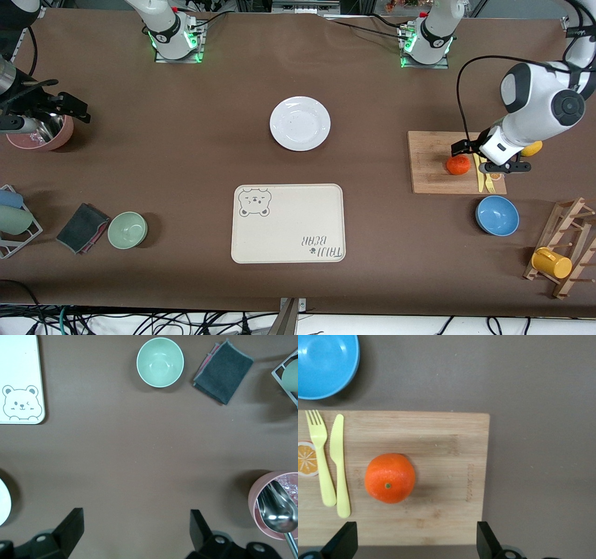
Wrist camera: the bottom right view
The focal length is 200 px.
Question: How far should the jaws open to grab the orange at <390, 478>? (Unit: centimetres)
Answer: Approximately 7.3 cm.

Question: Camera-to-orange at <390, 478> range? (Unit: centimetres)
Answer: Approximately 27.9 cm.

